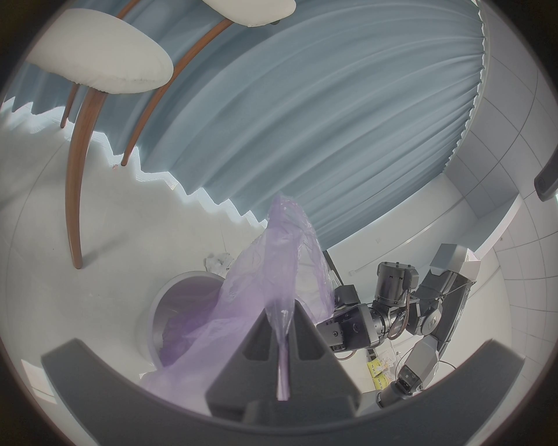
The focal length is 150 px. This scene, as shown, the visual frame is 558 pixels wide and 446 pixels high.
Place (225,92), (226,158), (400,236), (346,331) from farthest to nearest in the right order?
(400,236) → (226,158) → (225,92) → (346,331)

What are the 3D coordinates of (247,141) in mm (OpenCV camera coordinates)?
(-148, -383, 638)

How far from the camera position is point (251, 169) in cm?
68.9

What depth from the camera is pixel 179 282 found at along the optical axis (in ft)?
0.729

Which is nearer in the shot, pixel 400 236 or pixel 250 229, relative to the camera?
pixel 250 229

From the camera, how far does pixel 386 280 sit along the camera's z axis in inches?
7.47

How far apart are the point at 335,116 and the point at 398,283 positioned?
672mm

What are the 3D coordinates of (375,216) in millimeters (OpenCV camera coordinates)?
(1539, -124, 2142)

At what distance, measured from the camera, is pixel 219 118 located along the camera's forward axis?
0.490 m

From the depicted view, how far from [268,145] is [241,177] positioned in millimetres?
200

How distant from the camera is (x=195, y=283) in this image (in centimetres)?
26.9

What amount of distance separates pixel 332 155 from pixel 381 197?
117.2cm

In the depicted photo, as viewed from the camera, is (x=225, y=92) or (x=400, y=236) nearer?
(x=225, y=92)

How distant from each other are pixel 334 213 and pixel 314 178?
67.4cm

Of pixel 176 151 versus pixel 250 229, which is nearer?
pixel 176 151

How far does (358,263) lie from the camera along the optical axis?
239.6cm

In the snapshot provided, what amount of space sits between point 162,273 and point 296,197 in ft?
2.870

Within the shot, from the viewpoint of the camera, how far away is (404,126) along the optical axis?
2.276 feet

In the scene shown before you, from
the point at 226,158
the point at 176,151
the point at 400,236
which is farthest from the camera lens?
the point at 400,236

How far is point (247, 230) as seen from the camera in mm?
995

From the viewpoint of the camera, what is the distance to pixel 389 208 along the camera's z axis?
207.0 cm

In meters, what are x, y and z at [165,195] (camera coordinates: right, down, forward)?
(-0.488, -0.122, 0.545)

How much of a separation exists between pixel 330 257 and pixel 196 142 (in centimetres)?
266.7
